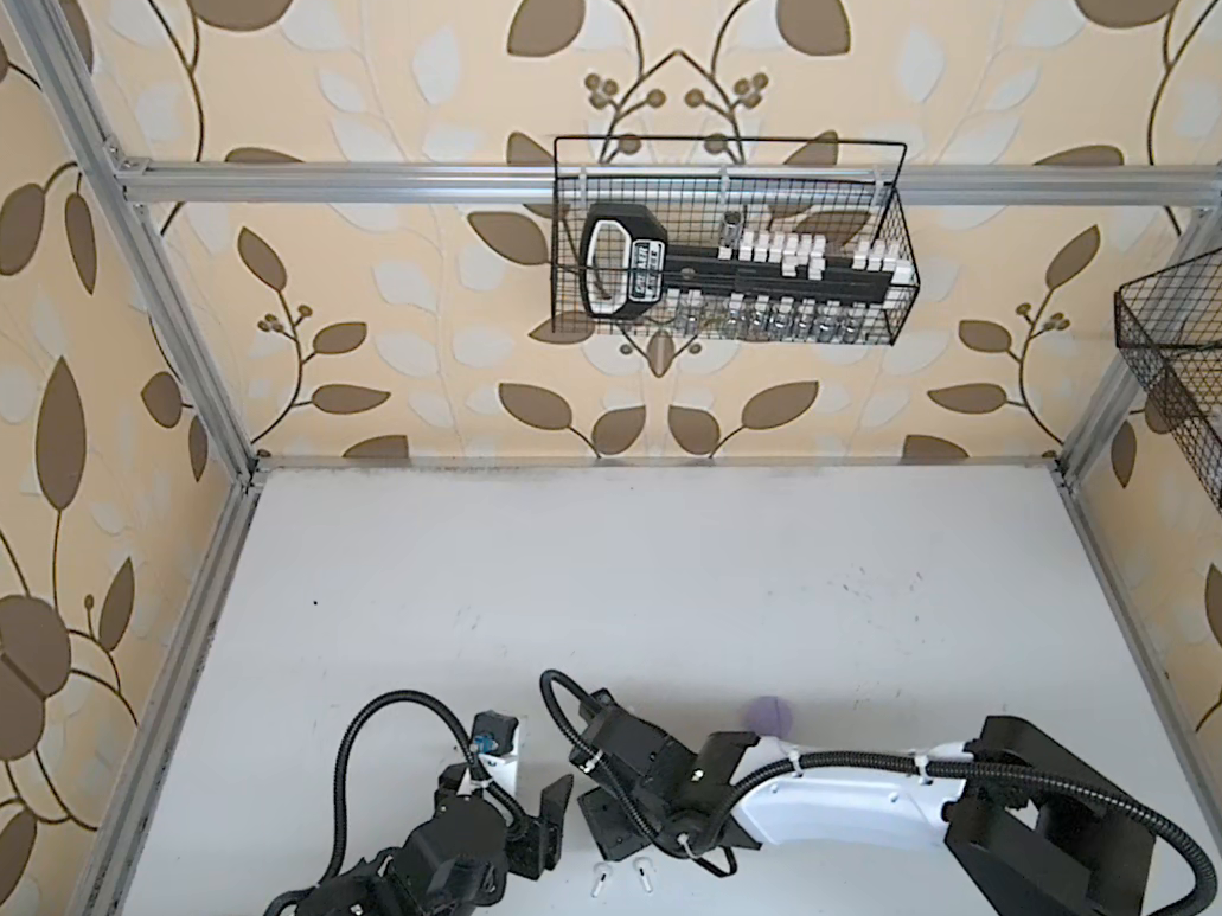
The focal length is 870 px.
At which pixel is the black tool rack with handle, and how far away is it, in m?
(629, 264), 0.847 m
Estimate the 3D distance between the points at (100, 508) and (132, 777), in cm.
30.6
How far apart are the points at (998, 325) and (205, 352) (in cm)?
100.6
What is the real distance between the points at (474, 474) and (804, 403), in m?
0.47
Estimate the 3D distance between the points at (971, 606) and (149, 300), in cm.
105.4
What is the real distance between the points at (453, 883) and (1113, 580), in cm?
97.1
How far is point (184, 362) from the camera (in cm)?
111.6
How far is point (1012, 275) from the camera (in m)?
1.04
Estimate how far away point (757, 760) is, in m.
0.63
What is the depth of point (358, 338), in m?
1.11
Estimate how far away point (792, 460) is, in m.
1.25
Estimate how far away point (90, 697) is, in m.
0.93
